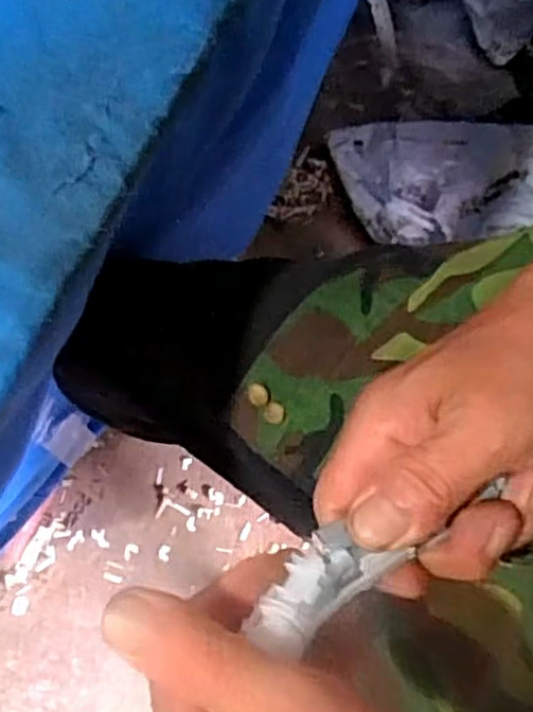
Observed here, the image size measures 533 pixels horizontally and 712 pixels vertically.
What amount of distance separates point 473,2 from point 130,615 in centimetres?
98.3

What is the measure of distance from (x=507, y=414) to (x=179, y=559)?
27.54 inches

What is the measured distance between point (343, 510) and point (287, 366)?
0.645 ft

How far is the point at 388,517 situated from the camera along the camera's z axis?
0.898 feet

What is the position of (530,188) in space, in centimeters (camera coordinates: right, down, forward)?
(35.0, -23.3, 106.3)

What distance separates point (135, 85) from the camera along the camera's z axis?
0.354 m

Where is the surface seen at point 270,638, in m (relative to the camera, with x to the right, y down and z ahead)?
(-0.001, 0.096, 0.259)

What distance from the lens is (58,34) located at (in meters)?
0.363

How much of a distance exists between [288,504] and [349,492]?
8.68 inches

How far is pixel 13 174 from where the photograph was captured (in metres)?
0.334

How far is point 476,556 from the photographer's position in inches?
11.21

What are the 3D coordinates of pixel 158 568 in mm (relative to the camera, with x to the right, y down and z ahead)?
(-137, 257, 896)

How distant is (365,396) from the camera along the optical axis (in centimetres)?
29.9

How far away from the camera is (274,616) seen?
10.35 inches

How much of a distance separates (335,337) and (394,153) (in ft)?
2.139

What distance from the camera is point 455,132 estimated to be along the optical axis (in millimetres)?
1058

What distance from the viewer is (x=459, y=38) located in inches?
38.69

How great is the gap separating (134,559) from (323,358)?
20.72 inches
